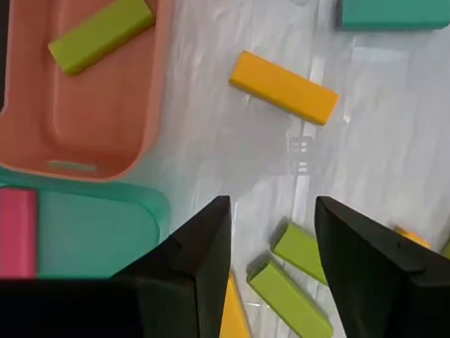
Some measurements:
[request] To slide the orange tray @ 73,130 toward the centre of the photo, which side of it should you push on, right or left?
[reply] Left
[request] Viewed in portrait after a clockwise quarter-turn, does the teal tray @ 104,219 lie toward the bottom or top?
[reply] Top
